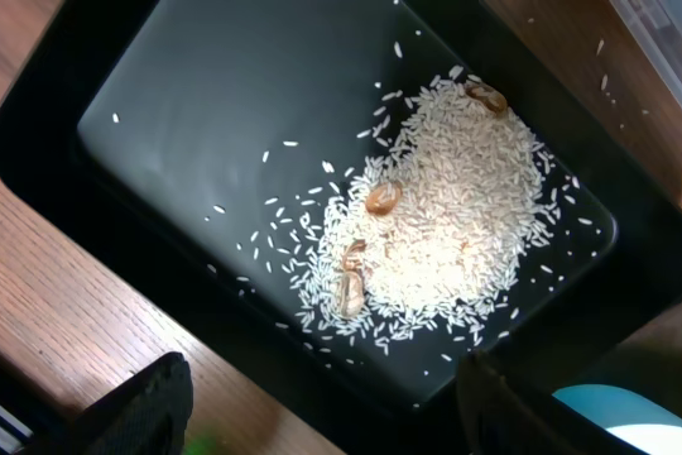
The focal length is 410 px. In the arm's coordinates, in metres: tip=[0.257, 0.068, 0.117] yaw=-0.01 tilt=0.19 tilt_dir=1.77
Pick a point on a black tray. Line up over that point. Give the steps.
Black tray: pixel (158, 248)
Going straight down, the gripper lands at: (328, 230)
Gap right in the image: about -0.091 m
Gap up in the image: about -0.011 m
Image right, in the arm's axes = (cos(yaw), sin(yaw)) = (cos(-0.01), sin(-0.01)) = (1.000, -0.010)
Image up, in the arm's axes = (-sin(yaw), cos(yaw)) = (0.010, 1.000)
Move = gap right * image right + gap up * image up = -0.091 * (1.000, -0.010) + (-0.011) * (0.010, 1.000) = (-0.091, -0.010) m
Target = tip + move = (0.257, 0.068) + (-0.091, -0.010) = (0.166, 0.058) m
Distance to move = sqrt((-0.091)^2 + (-0.010)^2) = 0.092 m
Lined up to begin with (within 0.02 m)? 0.092 >= 0.02, so no
